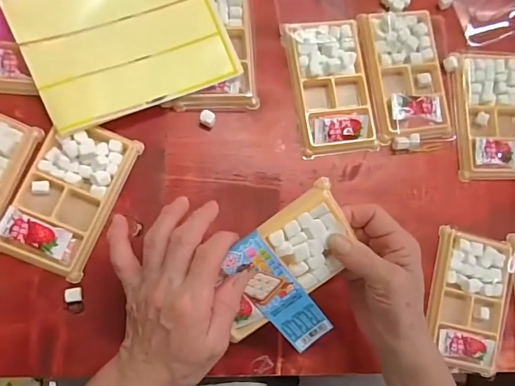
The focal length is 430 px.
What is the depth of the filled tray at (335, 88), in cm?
42.6
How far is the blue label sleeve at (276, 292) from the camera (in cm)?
34.5
